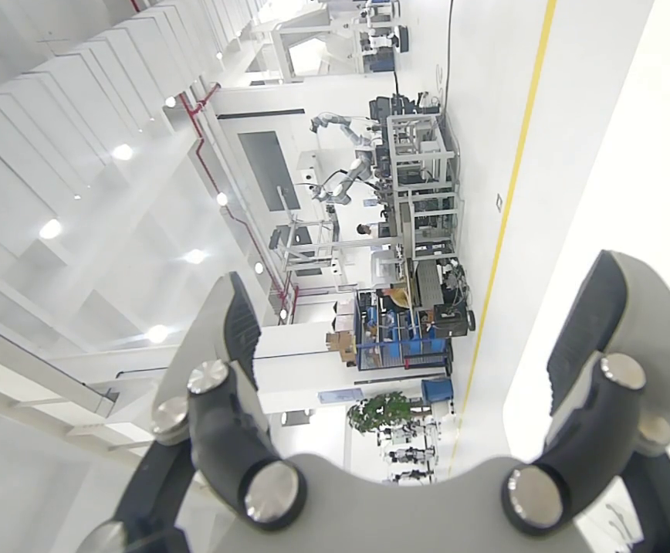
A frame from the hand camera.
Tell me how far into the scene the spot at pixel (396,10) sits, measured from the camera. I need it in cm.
approx. 879.6 cm
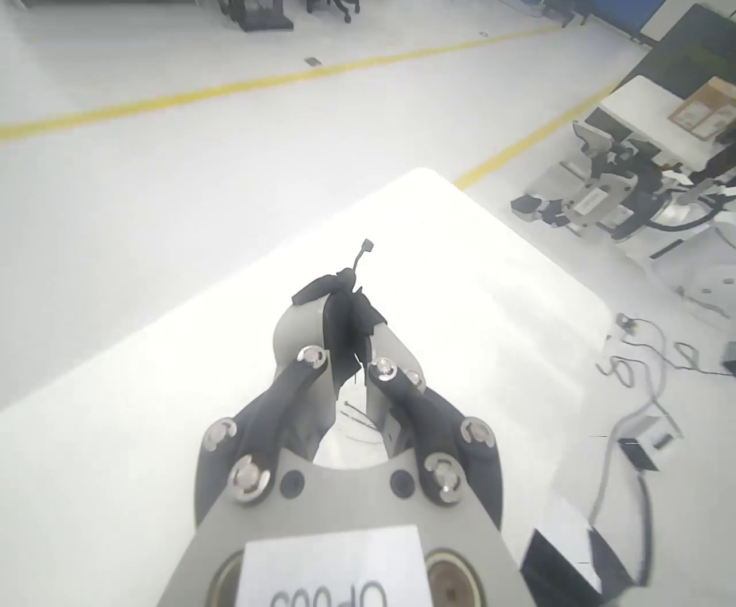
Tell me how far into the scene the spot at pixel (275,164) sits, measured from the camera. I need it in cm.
approx. 153.3 cm
